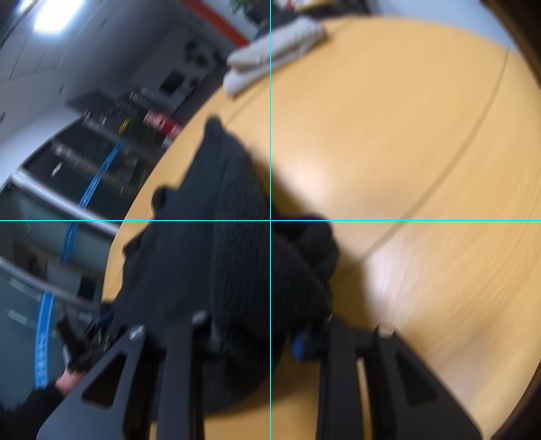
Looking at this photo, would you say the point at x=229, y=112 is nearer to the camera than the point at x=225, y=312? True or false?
False

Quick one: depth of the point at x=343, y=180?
Approx. 0.173 metres

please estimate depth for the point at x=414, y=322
Approx. 0.093 metres

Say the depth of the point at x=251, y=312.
Approx. 0.080 metres

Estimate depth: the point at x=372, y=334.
Approx. 0.073 metres

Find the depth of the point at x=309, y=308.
Approx. 0.080 metres

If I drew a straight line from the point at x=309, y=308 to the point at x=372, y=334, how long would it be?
Approx. 0.033 metres

